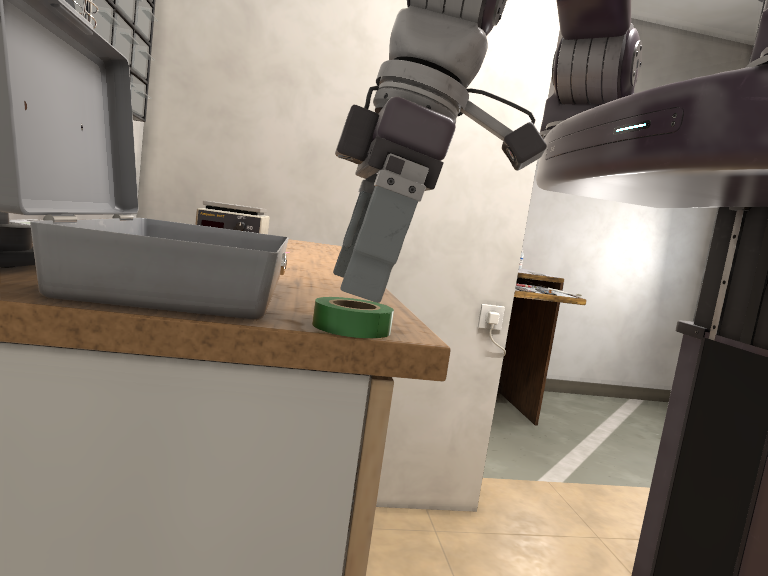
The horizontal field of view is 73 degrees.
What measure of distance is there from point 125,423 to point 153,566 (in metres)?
0.11

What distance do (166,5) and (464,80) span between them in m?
1.48

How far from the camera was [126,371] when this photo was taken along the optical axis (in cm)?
36.5

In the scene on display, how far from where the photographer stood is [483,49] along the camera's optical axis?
369mm

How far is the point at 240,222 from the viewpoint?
119.0cm

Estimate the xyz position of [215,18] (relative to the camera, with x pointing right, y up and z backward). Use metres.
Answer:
(-0.496, 0.794, -1.523)

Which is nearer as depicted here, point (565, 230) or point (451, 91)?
point (451, 91)

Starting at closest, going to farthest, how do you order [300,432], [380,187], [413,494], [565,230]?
[380,187]
[300,432]
[413,494]
[565,230]

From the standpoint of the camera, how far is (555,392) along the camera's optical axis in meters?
3.59

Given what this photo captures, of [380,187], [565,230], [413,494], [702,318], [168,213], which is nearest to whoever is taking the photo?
[380,187]

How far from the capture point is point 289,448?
0.39m

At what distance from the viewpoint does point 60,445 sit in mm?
365

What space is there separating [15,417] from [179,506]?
0.13 metres

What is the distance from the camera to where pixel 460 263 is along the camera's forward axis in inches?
68.58

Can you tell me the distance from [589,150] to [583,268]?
314.9cm

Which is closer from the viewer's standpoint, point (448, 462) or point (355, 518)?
point (355, 518)

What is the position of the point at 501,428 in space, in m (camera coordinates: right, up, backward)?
(0.626, -0.748, -2.755)

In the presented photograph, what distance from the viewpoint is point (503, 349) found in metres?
1.79

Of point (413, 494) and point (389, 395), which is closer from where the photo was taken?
point (389, 395)

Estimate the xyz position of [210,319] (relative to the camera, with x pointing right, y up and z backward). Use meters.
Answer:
(-0.124, -0.023, -0.370)

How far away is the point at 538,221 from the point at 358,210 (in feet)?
10.42

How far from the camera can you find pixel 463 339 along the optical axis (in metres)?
1.78

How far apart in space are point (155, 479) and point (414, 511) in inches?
63.50
